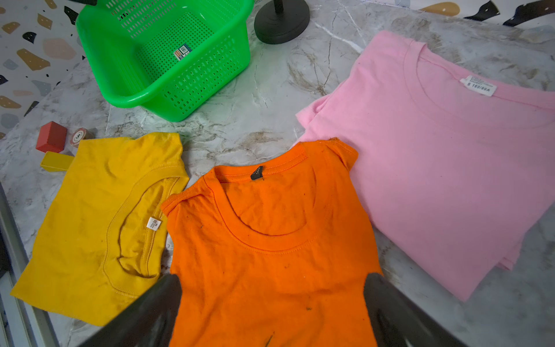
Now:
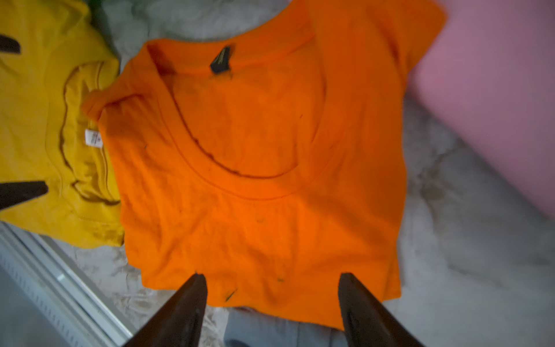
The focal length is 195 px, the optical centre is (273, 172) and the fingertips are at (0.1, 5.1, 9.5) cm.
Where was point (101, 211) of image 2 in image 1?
[134, 284]
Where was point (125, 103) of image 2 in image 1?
[192, 199]
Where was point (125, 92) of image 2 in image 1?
[195, 193]
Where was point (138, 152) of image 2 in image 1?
[196, 230]
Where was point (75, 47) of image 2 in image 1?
[167, 168]
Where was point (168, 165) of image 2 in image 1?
[216, 237]
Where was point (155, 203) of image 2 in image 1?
[202, 270]
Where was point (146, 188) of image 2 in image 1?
[197, 257]
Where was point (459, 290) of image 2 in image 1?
out of view
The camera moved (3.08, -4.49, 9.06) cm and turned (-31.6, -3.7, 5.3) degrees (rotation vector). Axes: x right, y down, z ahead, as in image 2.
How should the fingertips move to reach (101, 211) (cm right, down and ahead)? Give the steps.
Same point in image 1: (134, 284)
Lens distortion: small
With the camera's turn undone = (134, 284) rotated by (31.6, 3.7, -5.3) degrees = (174, 174)
Disparity in x = 174 − 101 = 73 px
Pixels from centre = 174 − 273 = -99 px
Depth = (focal length × move right − pixels from centre × move ahead) / disparity = (195 × 3.08 − (-99) × 9.06) / 73 = (600.6 − (-896.94)) / 73 = 1497.54 / 73 = 20.5 cm
Right of the camera ≈ -18.2 cm
Down from the camera ≈ 3.9 cm
From the fingertips = (right, down, depth) − fingertips = (-18.2, 3.9, 20.5) − (0.1, 5.1, 9.5) = (-18.3, -1.2, 11.0) cm
Between the fingers? no
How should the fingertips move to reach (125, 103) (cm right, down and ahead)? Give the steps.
Same point in image 1: (192, 199)
Lens distortion: small
With the camera's turn undone = (192, 199) rotated by (31.6, 3.7, -5.3) degrees = (199, 95)
Disparity in x = 199 − 125 = 74 px
Pixels from centre = 199 − 273 = -74 px
Depth = (focal length × move right − pixels from centre × move ahead) / disparity = (195 × 3.08 − (-74) × 9.06) / 74 = (600.6 − (-670.44)) / 74 = 1271.04 / 74 = 17.2 cm
Right of the camera ≈ -13.1 cm
Down from the camera ≈ -5.7 cm
From the fingertips = (right, down, depth) − fingertips = (-13.1, -5.7, 17.2) − (0.1, 5.1, 9.5) = (-13.2, -10.8, 7.7) cm
Between the fingers? no
